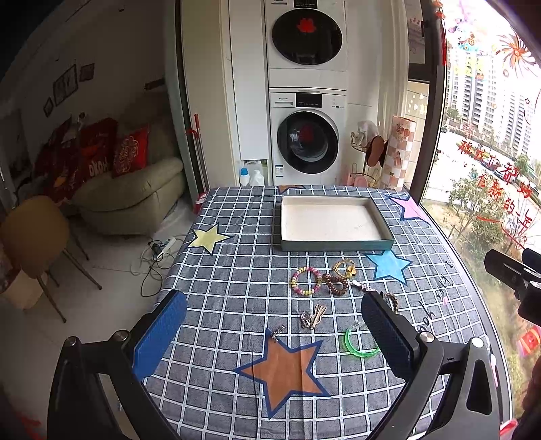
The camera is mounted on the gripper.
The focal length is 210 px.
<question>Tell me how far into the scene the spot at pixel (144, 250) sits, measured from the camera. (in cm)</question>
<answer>It's 130.6 centimeters away.</answer>
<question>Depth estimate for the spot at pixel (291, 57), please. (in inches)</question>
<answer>Depth: 43.3 inches.</answer>
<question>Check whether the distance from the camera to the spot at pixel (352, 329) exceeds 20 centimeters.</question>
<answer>Yes</answer>
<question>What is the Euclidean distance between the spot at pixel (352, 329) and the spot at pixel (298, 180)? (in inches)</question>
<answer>That's roughly 61.1 inches.</answer>
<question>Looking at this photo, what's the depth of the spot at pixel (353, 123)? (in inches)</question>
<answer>Around 56.3 inches.</answer>
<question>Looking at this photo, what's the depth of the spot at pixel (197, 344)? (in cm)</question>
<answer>Around 32.2 centimeters.</answer>
